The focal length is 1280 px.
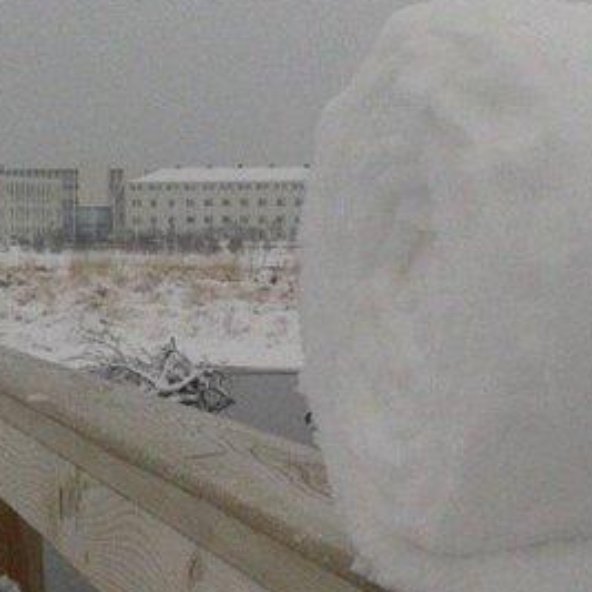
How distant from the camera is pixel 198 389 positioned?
49.8ft

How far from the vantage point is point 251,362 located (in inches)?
782

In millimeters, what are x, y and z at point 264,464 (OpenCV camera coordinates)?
(-32, 176, 1340)

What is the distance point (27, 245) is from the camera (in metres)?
78.4

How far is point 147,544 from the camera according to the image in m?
1.42

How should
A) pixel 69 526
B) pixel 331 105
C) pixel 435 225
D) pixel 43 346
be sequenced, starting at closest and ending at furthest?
pixel 435 225 → pixel 331 105 → pixel 69 526 → pixel 43 346

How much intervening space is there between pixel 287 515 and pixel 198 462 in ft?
1.04

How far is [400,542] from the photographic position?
811 mm

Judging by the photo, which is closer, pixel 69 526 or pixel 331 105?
pixel 331 105

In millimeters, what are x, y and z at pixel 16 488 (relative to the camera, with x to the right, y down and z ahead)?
(-468, 323, 2160)

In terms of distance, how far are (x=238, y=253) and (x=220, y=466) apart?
44423 millimetres

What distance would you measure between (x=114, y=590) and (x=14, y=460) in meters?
0.68

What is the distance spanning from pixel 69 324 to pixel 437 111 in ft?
77.3

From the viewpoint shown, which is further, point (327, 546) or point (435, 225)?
point (327, 546)

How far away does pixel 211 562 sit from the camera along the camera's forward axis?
119 centimetres

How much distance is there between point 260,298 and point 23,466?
26160 mm

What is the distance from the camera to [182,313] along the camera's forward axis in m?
26.1

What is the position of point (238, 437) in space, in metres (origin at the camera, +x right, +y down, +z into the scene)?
(-0.07, 0.17, 1.55)

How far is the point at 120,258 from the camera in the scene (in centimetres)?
4717

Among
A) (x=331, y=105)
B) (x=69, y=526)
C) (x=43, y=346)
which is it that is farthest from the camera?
(x=43, y=346)

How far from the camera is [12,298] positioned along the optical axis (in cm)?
2848

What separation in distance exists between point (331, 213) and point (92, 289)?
29.7 m
